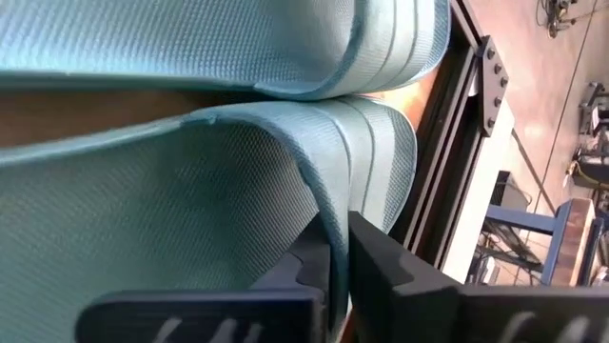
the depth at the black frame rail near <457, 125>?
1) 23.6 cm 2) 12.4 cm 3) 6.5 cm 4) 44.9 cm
1

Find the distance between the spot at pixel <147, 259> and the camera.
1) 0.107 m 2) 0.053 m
1

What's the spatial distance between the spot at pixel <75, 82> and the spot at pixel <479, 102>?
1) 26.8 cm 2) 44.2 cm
1

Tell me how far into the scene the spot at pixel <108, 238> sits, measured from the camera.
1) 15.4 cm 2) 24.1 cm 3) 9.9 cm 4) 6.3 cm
3

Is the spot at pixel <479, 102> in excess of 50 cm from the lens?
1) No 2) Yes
1

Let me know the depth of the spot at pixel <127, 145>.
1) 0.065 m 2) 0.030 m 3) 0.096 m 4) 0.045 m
3

